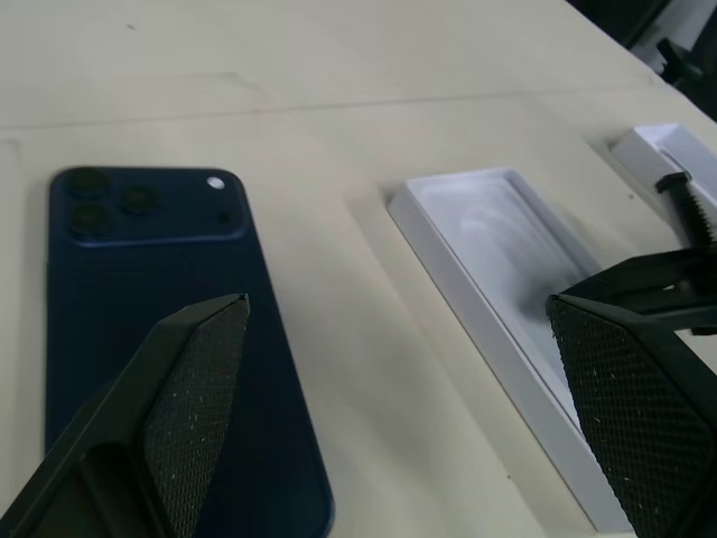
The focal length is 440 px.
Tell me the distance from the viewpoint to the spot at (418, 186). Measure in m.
0.24 m.
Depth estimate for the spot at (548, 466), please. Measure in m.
0.18 m.
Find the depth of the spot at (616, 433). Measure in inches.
3 in.
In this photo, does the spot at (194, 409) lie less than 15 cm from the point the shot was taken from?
Yes.
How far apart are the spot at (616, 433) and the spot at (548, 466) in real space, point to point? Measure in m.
0.12 m.
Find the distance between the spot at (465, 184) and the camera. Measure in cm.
26 cm.
